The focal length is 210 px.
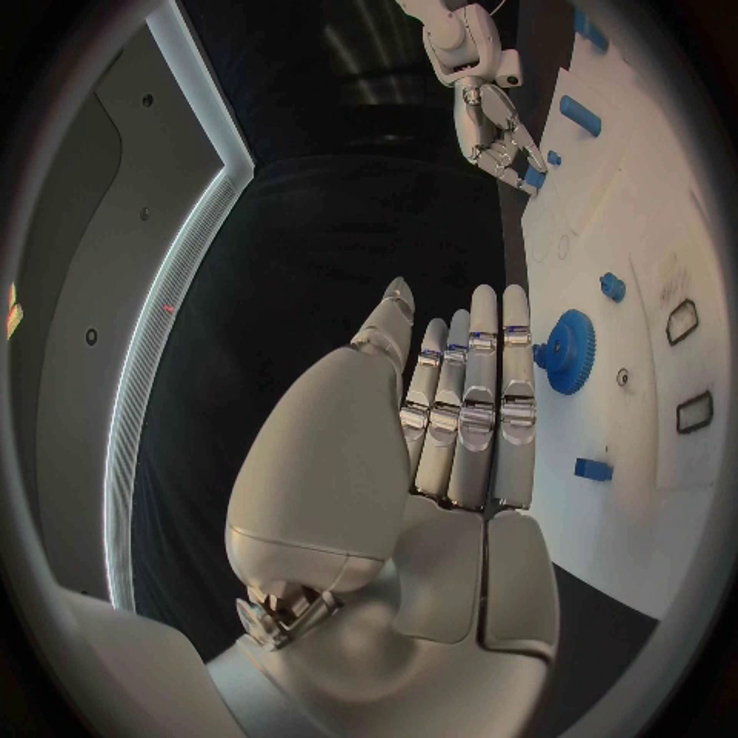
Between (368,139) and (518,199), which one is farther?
(368,139)

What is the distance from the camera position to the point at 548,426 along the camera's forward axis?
0.649ft

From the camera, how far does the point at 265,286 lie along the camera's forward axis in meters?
0.760

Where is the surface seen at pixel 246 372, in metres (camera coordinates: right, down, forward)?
(-0.473, 0.006, 0.697)

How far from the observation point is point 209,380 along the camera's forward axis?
2.334ft

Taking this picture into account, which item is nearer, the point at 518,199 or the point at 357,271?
the point at 518,199

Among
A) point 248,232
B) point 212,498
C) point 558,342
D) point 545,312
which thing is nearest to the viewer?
point 558,342

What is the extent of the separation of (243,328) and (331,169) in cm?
74.2

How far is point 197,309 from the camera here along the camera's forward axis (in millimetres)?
794

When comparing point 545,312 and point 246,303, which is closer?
point 545,312

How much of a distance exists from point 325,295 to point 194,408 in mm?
684

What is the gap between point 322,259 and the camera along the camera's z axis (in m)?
0.747

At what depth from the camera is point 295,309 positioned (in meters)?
0.719

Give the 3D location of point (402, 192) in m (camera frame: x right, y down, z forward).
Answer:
(0.118, -0.599, 0.758)

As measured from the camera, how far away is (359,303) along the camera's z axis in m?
0.693

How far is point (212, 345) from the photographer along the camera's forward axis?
741mm

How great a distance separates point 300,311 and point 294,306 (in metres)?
0.033

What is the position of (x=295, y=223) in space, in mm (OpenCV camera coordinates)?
(-345, -522, 806)

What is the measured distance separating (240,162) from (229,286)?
0.707m

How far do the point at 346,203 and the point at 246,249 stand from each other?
1.637 ft

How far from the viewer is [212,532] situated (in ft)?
1.932

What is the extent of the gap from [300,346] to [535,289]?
662 millimetres

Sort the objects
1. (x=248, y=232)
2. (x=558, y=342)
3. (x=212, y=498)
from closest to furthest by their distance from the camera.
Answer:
(x=558, y=342) → (x=212, y=498) → (x=248, y=232)
